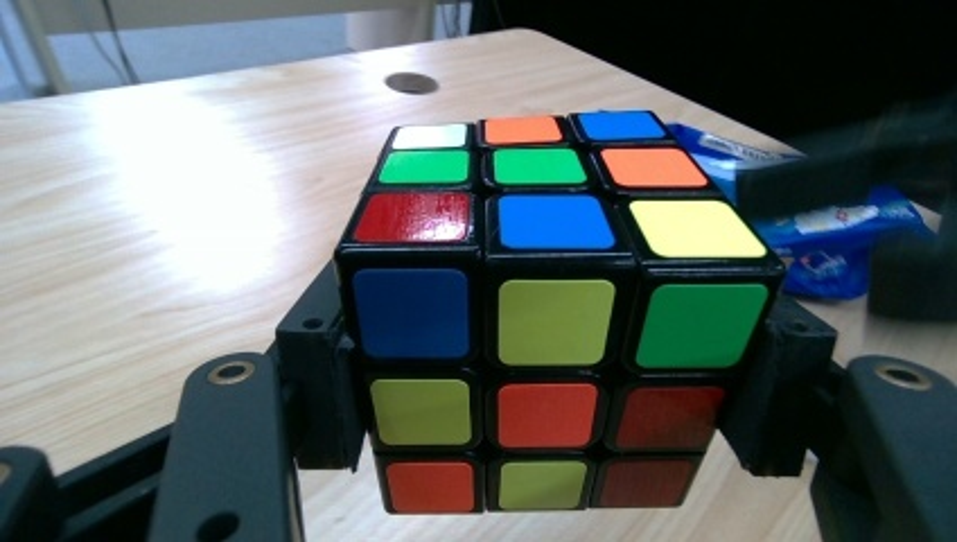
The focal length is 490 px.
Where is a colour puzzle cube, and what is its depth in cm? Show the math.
Position in the image: (560, 276)
Opposite edges: (345, 317), (769, 305)
Span in the image = √((769 − 345)² + (317 − 305)²) = 424 px
Real span ≈ 5.8 cm
Distance from the camera = focal length × real span / span in the image = 490 × 5.8 / 424 = 6.7 cm
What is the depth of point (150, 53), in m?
1.281
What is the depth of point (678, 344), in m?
0.068
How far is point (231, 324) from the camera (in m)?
0.222
